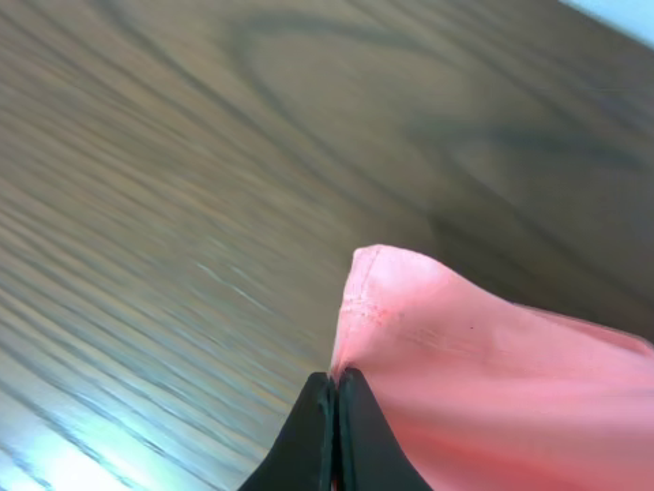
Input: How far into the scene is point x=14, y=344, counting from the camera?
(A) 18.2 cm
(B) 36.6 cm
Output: (A) 18.2 cm
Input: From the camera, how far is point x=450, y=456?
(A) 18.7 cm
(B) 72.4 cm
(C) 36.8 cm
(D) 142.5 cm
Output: (A) 18.7 cm
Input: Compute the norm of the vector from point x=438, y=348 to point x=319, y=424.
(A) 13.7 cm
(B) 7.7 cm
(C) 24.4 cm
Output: (A) 13.7 cm
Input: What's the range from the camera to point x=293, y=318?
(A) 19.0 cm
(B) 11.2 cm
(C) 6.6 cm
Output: (A) 19.0 cm
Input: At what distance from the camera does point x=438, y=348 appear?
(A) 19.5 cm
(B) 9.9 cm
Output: (A) 19.5 cm
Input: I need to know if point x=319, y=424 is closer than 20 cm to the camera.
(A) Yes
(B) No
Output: (A) Yes
